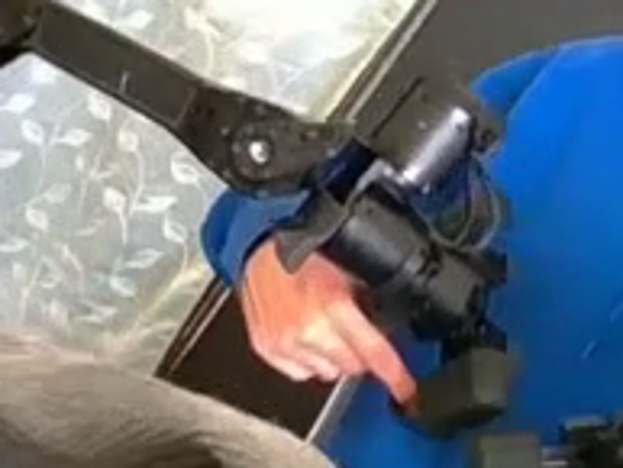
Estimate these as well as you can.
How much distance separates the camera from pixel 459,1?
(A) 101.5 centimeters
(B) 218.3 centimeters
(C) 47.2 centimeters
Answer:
B
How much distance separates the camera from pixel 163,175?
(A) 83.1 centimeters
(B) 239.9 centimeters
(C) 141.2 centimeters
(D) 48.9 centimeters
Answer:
B
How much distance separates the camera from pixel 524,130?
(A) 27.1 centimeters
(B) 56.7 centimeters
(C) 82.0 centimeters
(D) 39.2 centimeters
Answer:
C
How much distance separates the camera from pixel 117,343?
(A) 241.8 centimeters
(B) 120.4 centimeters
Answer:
A
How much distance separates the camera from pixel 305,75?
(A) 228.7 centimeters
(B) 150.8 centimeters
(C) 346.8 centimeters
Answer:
A
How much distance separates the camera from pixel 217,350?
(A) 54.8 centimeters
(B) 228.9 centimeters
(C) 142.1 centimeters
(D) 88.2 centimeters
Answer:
B
